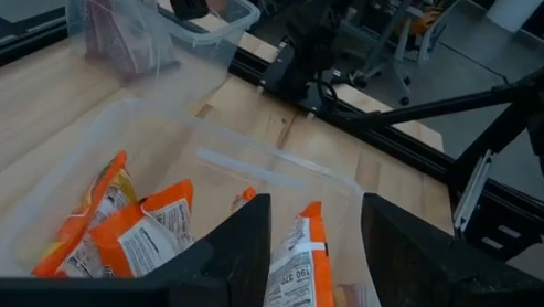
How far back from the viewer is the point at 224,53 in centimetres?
56.4

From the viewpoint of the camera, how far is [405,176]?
0.675 metres

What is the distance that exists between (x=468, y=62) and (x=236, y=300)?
4932 mm

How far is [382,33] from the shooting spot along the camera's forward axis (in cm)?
289.5

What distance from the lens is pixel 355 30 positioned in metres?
2.976

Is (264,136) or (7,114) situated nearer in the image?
(7,114)

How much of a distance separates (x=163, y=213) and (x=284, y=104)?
41.5cm

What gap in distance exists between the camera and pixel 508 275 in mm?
59

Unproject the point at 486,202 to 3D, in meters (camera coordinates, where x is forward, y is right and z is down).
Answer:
(0.710, 0.440, 0.101)

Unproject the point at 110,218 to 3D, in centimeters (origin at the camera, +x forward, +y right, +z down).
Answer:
(27.6, -12.2, 4.9)

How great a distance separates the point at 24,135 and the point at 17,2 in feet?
6.829

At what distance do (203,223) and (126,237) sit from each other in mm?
172

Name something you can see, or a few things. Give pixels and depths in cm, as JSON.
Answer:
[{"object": "orange packets", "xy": [144, 242], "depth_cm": 28.5}]

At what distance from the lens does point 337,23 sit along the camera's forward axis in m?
0.599

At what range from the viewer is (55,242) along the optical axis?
0.830 ft

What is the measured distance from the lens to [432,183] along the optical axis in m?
0.690

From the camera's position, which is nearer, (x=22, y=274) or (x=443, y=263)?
(x=443, y=263)

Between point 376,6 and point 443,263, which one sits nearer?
point 443,263
